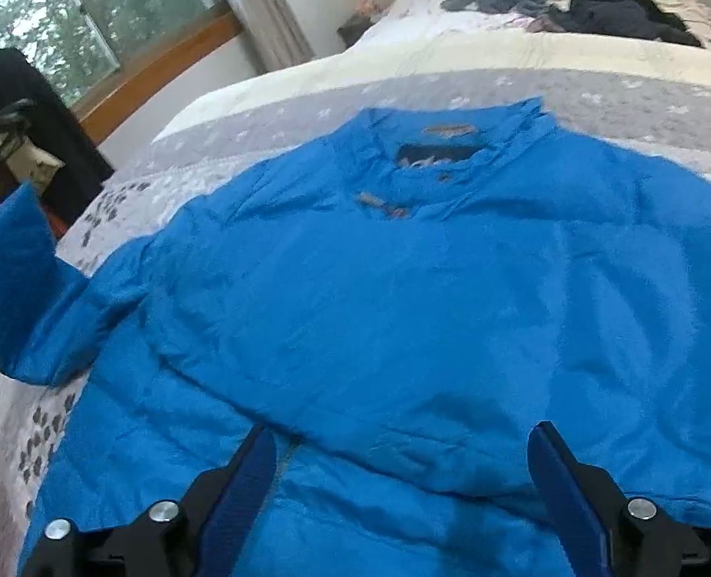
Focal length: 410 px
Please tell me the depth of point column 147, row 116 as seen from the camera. Roughly 1459 millimetres.
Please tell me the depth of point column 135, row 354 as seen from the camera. Roughly 270 millimetres.
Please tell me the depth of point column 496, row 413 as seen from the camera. Roughly 151 millimetres.
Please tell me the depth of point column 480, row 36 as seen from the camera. Roughly 502 millimetres.
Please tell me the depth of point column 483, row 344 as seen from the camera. Roughly 176 millimetres.
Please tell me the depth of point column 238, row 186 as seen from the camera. Roughly 377 millimetres.
